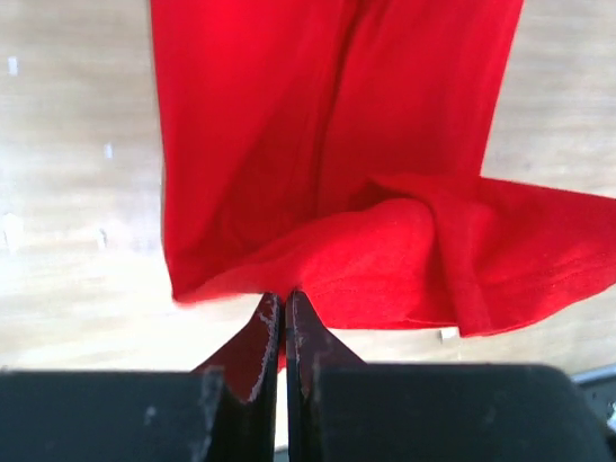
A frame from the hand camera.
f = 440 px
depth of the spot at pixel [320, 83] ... 268 mm.
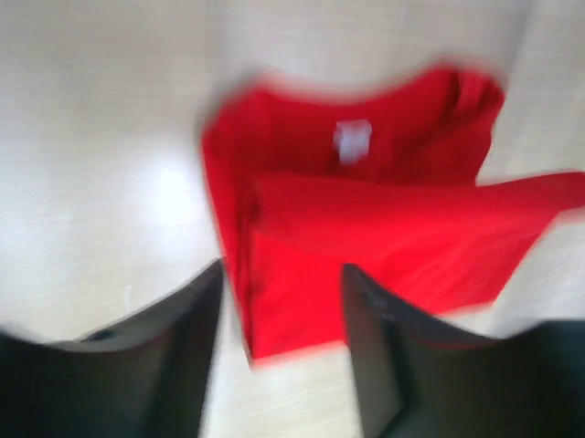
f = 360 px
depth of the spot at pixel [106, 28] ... 181 mm.
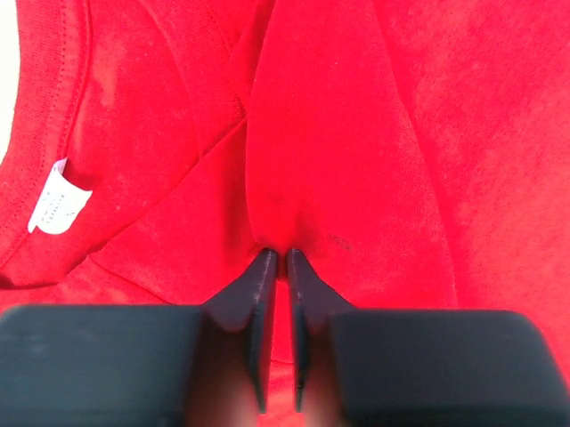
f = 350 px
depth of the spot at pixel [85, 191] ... 134 mm.
